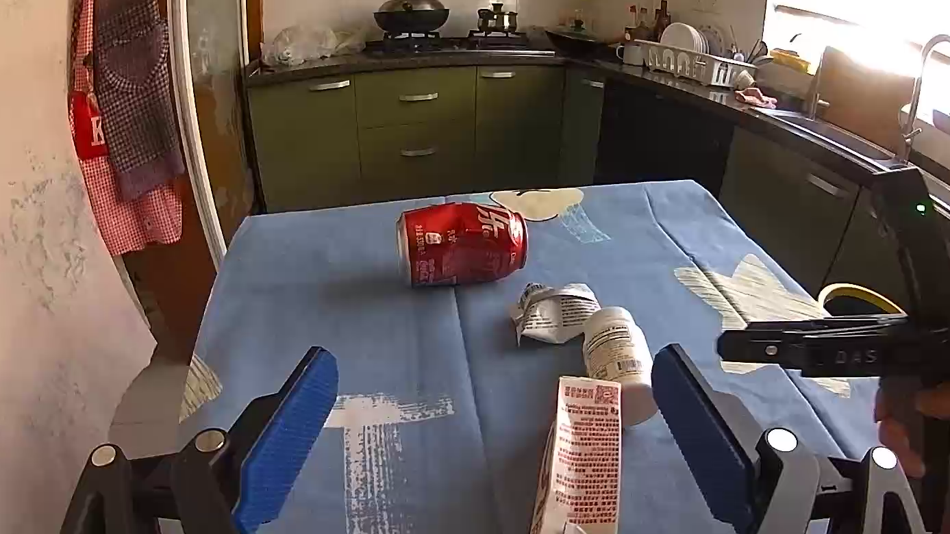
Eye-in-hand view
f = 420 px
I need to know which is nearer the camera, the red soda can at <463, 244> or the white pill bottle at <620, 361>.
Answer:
white pill bottle
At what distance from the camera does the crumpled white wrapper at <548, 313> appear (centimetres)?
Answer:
32.6
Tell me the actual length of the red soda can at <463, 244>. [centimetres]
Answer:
10.9
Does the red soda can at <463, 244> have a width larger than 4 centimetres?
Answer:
yes
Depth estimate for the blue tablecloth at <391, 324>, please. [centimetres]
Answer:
33.8
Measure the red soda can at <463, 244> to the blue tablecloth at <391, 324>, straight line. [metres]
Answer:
0.090
